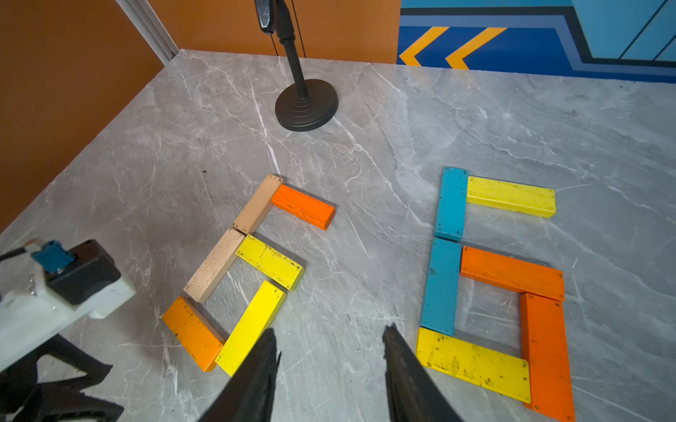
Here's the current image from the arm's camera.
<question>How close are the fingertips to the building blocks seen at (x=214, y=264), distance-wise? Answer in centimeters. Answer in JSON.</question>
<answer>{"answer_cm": 26.0}</answer>
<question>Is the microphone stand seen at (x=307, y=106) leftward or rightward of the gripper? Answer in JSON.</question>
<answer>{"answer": "left"}</answer>
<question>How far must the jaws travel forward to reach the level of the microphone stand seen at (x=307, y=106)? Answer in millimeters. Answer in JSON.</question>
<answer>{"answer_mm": 376}</answer>
